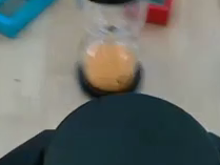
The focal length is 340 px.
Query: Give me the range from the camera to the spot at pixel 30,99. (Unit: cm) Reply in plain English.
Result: The spot at pixel 30,99 lies at roughly 23.3 centimetres from the camera.
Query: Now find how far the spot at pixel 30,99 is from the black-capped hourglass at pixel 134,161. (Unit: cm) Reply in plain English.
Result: The spot at pixel 30,99 lies at a distance from the black-capped hourglass at pixel 134,161 of about 16.0 centimetres.
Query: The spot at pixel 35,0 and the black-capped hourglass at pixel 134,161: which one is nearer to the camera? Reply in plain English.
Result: In the depth comparison of the spot at pixel 35,0 and the black-capped hourglass at pixel 134,161, the closer one is the black-capped hourglass at pixel 134,161.
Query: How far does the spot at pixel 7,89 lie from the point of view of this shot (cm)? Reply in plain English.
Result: The spot at pixel 7,89 has a depth from the camera of 23.7 centimetres.
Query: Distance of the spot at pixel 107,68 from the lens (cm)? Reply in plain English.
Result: The spot at pixel 107,68 has a depth from the camera of 21.6 centimetres.
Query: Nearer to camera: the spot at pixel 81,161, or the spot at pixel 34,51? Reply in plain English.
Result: Between the spot at pixel 81,161 and the spot at pixel 34,51, the one closer to the camera is the spot at pixel 81,161.
